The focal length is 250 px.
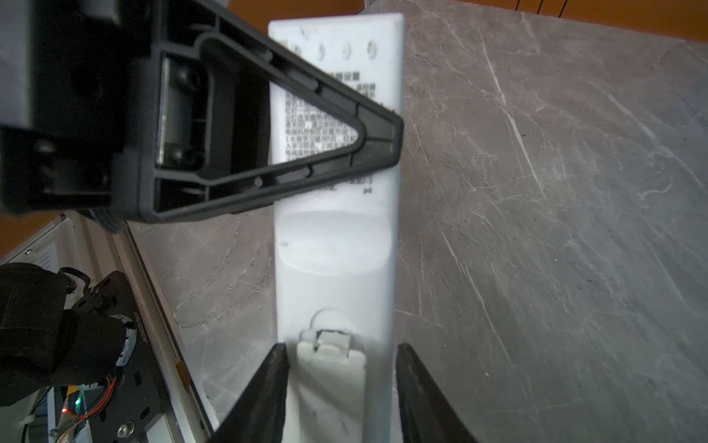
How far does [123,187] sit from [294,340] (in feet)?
0.244

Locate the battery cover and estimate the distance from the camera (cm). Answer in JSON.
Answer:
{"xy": [329, 368], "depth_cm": 9.0}

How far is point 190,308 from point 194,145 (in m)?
0.285

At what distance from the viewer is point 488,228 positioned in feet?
0.874

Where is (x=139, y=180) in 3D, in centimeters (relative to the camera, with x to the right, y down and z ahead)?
(-6.0, -0.9, 7.2)

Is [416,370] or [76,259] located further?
[76,259]

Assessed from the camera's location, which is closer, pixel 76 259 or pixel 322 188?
pixel 322 188

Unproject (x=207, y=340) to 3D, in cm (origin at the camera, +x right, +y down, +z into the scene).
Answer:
(-15.1, 13.0, 27.3)

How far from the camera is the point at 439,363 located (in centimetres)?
21.8

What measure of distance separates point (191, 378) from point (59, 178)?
0.884 ft

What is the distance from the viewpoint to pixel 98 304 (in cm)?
31.1

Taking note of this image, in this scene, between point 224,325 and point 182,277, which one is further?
point 182,277

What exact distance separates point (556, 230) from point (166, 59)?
1.067ft

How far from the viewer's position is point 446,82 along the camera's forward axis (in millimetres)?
392

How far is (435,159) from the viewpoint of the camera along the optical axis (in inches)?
12.78

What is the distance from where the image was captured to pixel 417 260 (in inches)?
10.47

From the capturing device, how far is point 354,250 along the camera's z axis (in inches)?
3.60

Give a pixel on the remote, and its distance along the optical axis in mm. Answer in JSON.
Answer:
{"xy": [336, 246], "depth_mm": 92}

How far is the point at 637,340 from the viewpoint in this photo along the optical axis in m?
0.198
